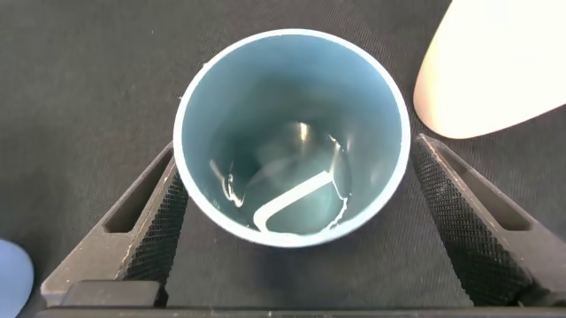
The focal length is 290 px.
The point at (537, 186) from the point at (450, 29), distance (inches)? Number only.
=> 4.6
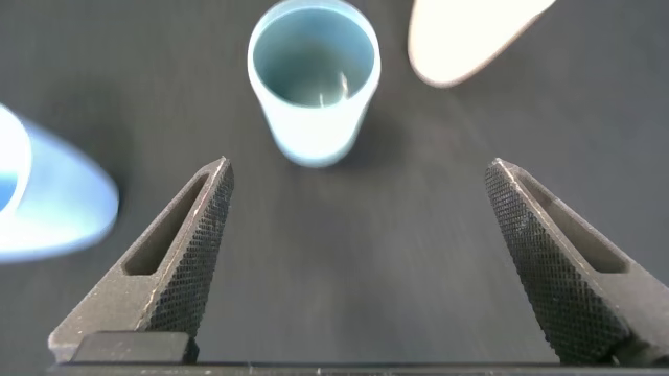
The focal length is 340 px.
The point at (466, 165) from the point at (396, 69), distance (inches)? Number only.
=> 3.9
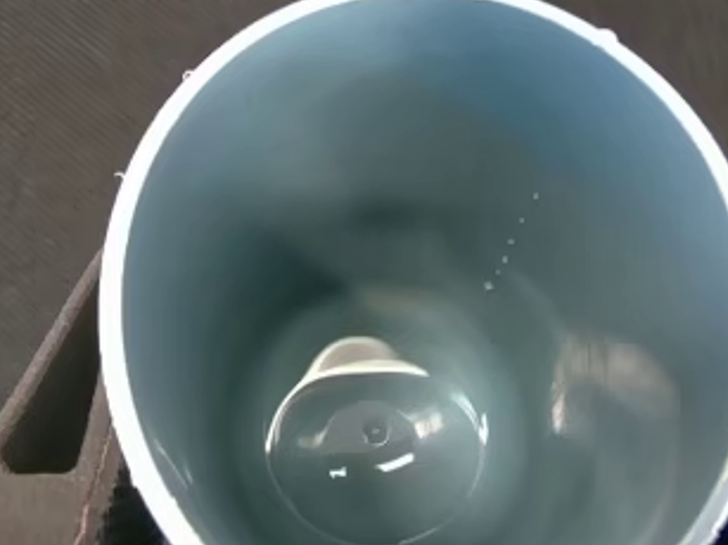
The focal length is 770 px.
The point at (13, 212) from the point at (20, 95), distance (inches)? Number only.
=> 1.2
